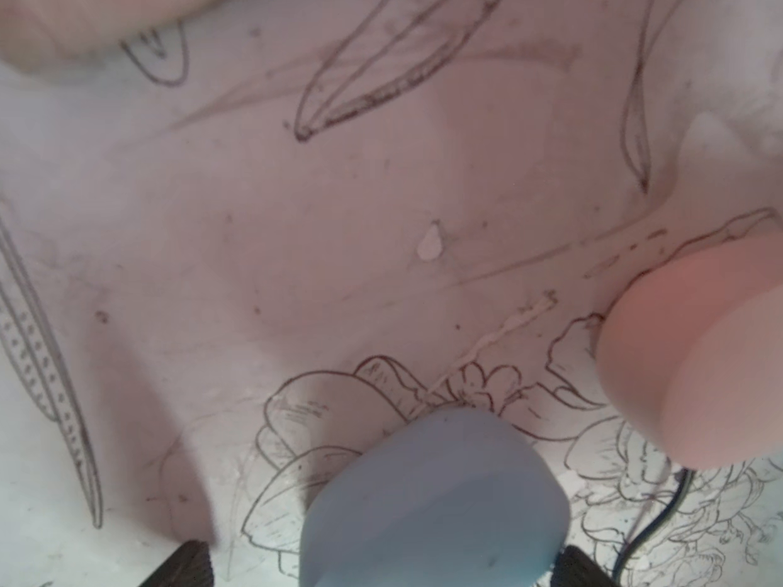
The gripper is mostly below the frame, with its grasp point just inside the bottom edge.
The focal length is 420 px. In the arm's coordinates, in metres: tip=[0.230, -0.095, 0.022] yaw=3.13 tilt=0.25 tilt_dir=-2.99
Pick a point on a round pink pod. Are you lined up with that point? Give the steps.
Round pink pod: at (753, 336)
Where the gripper would land: (383, 567)
Gap right in the image ~ 0.067 m
Gap up in the image ~ 0.052 m
Image right, in the arm's axes = (cos(yaw), sin(yaw)) = (cos(3.13), sin(3.13)) = (-1.000, 0.012)
Image up, in the arm's axes = (-sin(yaw), cos(yaw)) = (-0.012, -1.000)
Move = gap right * image right + gap up * image up = 0.067 * (-1.000, 0.012) + 0.052 * (-0.012, -1.000) = (-0.068, -0.051) m
New position = tip + move = (0.230, -0.095) + (-0.068, -0.051) = (0.162, -0.146) m
Distance to move = sqrt((-0.068)**2 + (-0.051)**2) = 0.085 m
Lined up (within 0.02 m)? 0.085 >= 0.02, so no
